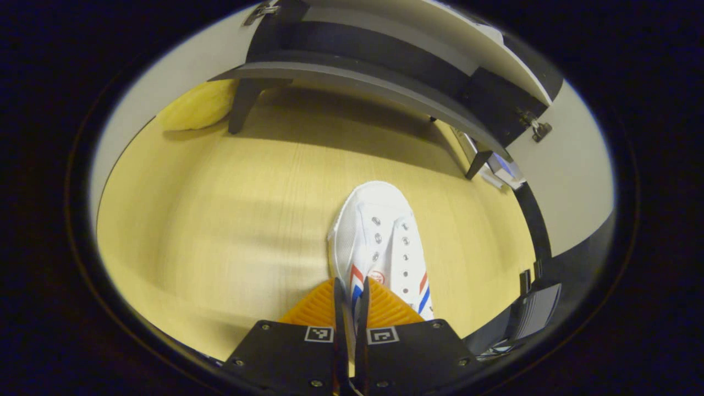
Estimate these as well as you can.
Of pixel [433, 253] and the white shoe at pixel [379, 242], the camera is farther from pixel [433, 253].
The camera depth at pixel [392, 112] is 0.362 meters.
The distance from the white shoe at pixel [379, 242] to pixel [469, 93] is 0.476 meters.
The estimated depth of the wooden table at pixel [220, 220] from the camera is 0.141 meters.
Depth-wise, of pixel [346, 142] and pixel [347, 226], the nearer is pixel [347, 226].
